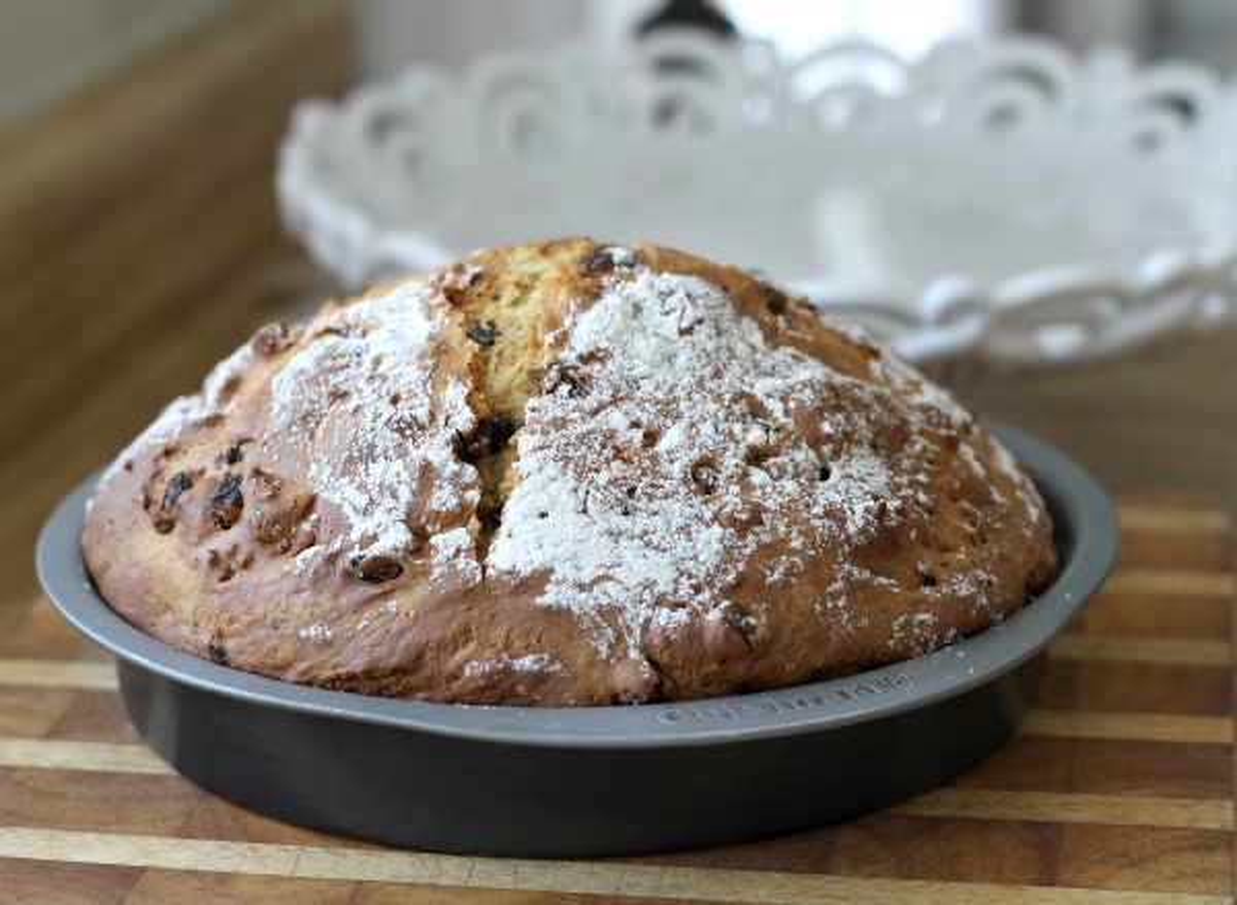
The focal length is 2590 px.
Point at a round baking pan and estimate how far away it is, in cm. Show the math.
Location: (590, 747)
Edge pixels: (153, 747), (1035, 689)
Size in pixels = √((1035 - 153)² + (747 - 689)²) = 884 px
Actual size ≈ 19.7 cm
Depth = focal length · actual size / size in pixels = 2590 · 19.7 / 884 = 57.7 cm
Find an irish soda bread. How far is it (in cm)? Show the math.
Location: (563, 495)
Edge pixels: (93, 504), (1033, 495)
Size in pixels = √((1033 - 93)² + (504 - 495)²) = 940 px
Actual size ≈ 21.8 cm
Depth = focal length · actual size / size in pixels = 2590 · 21.8 / 940 = 60.1 cm
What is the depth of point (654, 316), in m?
0.622
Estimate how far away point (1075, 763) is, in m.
0.625
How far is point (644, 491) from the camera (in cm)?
59.0
